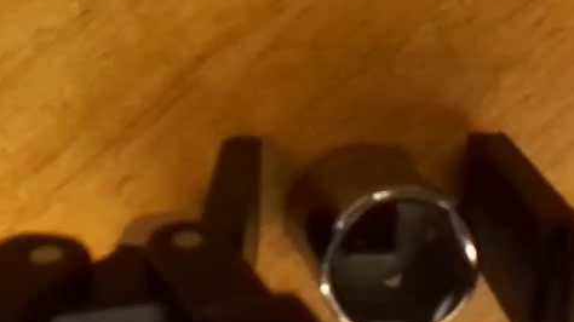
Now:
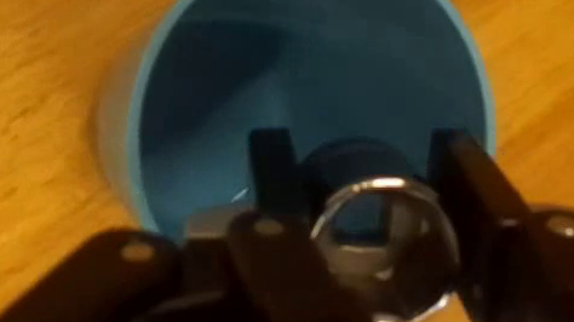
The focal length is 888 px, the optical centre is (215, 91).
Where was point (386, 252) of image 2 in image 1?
moved
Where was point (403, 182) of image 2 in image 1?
moved
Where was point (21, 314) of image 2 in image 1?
on the gripper
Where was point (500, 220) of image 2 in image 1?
on the gripper
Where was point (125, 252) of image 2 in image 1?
on the gripper
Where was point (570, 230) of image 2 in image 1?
on the gripper
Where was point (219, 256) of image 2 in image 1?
on the gripper
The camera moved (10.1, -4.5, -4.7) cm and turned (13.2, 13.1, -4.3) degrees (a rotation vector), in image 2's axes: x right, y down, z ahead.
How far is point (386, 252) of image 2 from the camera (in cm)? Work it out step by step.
In image 1: it moved, so can't triangulate
Estimated depth ~ 15.7 cm
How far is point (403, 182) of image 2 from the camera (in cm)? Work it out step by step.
In image 1: it moved, so can't triangulate
Estimated depth ~ 15.3 cm
